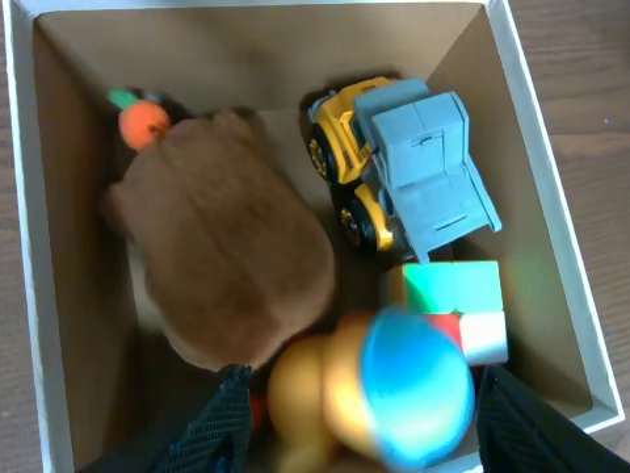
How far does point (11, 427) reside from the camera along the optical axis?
211 mm

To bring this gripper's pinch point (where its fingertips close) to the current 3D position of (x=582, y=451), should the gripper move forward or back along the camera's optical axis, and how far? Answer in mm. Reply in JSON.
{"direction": "back", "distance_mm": 40}

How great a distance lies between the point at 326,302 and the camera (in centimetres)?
17.9

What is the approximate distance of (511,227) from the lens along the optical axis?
7.37 inches

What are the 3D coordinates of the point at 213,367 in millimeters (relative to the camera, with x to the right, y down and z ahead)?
(-38, 50, 168)

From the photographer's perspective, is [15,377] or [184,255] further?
[15,377]

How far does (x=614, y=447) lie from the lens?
0.25 m

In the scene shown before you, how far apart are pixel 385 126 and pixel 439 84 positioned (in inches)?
2.79

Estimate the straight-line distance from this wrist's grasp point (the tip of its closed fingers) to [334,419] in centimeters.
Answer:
7.1

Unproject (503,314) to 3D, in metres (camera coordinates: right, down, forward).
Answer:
(0.091, 0.038, 0.197)

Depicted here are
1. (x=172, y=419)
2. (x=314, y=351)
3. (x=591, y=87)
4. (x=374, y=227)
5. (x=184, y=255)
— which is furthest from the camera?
(x=591, y=87)

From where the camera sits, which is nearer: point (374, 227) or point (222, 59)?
point (222, 59)

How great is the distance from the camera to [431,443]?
0.14 m

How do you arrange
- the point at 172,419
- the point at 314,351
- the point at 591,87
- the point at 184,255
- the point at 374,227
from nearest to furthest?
the point at 172,419 < the point at 184,255 < the point at 314,351 < the point at 374,227 < the point at 591,87

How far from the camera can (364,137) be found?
20.1 cm

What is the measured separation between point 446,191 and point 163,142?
4.78 inches

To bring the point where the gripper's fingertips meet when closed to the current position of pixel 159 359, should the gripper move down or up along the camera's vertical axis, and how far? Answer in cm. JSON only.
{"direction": "down", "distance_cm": 2.8}

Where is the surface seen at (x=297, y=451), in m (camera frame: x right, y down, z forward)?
(-0.007, 0.084, 0.167)

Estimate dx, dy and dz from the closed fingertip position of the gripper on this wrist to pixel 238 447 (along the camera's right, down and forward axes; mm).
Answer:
(-25, 13, 1)

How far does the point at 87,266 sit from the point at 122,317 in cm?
4.3

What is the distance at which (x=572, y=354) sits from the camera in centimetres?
16.1

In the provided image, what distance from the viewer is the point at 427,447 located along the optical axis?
0.14 m

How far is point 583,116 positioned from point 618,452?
0.749 feet

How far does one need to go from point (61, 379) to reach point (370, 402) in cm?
9.5

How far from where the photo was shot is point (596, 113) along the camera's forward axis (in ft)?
0.96

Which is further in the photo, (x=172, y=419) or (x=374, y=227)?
(x=374, y=227)

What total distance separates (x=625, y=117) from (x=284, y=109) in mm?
254
